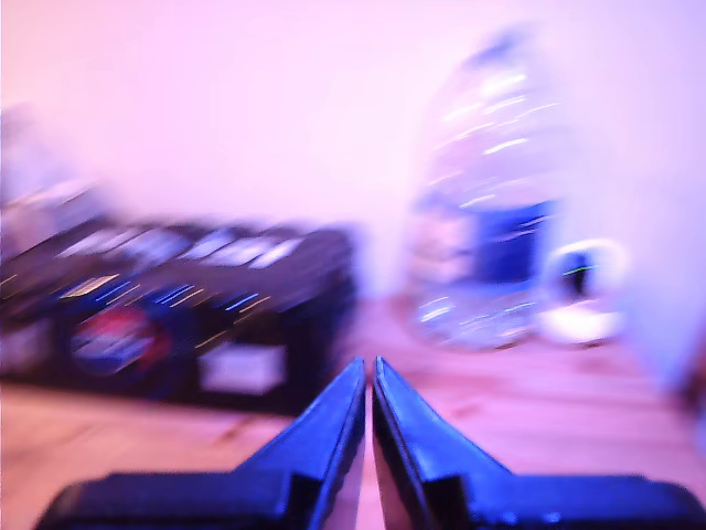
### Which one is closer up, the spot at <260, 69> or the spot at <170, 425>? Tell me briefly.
The spot at <170, 425>, I think.

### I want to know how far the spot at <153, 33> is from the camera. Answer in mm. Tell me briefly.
642 mm, roughly.

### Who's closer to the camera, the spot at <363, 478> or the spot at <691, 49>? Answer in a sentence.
The spot at <363, 478> is closest.

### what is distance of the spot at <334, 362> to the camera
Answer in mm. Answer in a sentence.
I'd estimate 528 mm.

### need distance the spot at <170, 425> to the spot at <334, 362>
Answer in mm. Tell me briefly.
roughly 169 mm

